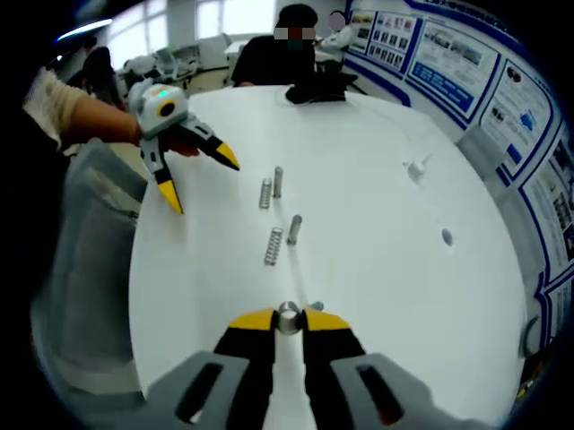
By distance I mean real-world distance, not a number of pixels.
Report the point-to-point distance between the spot at x=158, y=143 and the spot at x=186, y=207.
Answer:
11.4 centimetres
Which of the spot at x=186, y=207 and the spot at x=398, y=125 is at the front, depth-wise?
Answer:
the spot at x=186, y=207
Can you tell if the spot at x=354, y=260 is more than 60 centimetres away from the camera?
Answer:
no
Is the spot at x=183, y=174 nearer to the point the photo was taken from than the spot at x=163, y=127?
Answer:
no
Could you figure out which of the spot at x=401, y=191 and the spot at x=158, y=143 is farther away?
Answer:
the spot at x=401, y=191
I need the actual distance from the spot at x=401, y=191 to the spot at x=354, y=260, not the on-screen one.
Answer:
20.8 centimetres
